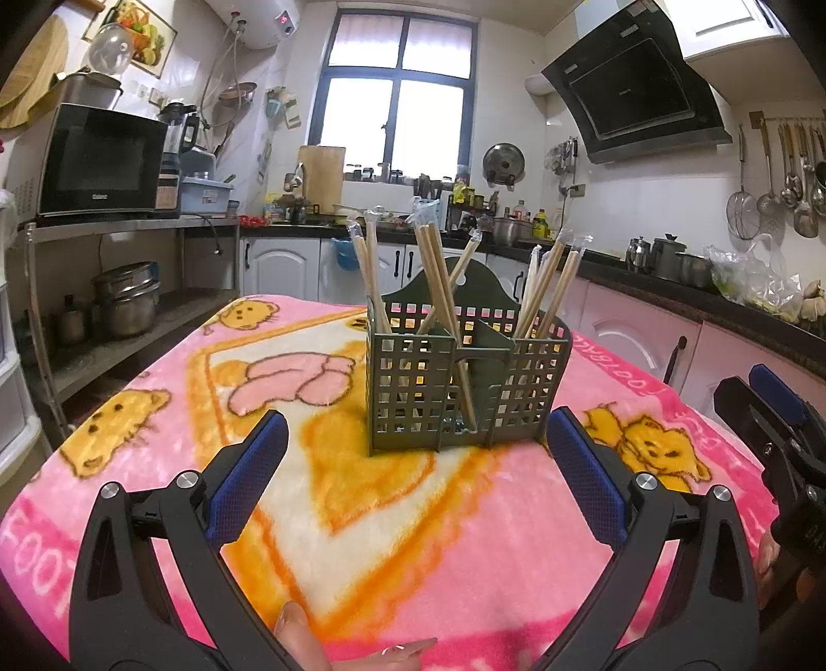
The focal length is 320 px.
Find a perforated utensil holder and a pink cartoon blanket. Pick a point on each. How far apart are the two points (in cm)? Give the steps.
Perforated utensil holder: at (414, 411), depth ≈ 25.6 cm
Pink cartoon blanket: at (474, 548), depth ≈ 16.5 cm
Difference across the image ≈ 8.2 cm
Depth difference = 25.6 − 16.5 = 9.1 cm
Total distance = √(difference across the image² + depth difference²) = √(8.2² + 9.1²) = 12.2 cm
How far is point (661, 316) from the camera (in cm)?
49.7
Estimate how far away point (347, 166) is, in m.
1.908
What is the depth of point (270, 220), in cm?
140.1
